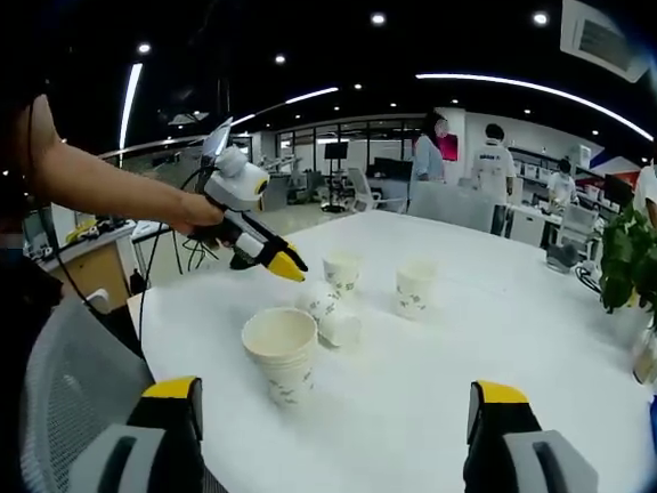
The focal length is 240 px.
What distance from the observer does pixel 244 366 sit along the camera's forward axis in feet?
0.944

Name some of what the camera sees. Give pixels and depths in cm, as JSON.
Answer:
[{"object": "tipped cup", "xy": [331, 313], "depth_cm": 32.5}]

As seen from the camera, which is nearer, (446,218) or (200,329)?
(200,329)

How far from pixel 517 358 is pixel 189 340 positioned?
21.24 inches

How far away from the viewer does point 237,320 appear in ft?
1.283

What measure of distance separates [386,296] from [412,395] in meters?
0.242

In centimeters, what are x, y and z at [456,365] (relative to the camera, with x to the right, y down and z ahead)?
(18.4, 16.7, 27.5)

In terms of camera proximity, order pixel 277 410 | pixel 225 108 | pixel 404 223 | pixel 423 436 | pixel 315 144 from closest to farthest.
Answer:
pixel 423 436 < pixel 277 410 < pixel 225 108 < pixel 404 223 < pixel 315 144

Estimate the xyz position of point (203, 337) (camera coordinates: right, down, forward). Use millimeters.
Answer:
(-211, 148, 342)

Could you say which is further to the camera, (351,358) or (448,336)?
(448,336)

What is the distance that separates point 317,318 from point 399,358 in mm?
132

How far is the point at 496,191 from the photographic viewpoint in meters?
1.870

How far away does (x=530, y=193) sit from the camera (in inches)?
139.73

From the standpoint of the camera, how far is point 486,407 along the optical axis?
0.200 feet

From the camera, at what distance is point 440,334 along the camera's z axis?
344 millimetres

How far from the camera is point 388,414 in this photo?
0.216m

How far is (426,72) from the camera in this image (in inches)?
110.74

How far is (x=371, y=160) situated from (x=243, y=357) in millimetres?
5939
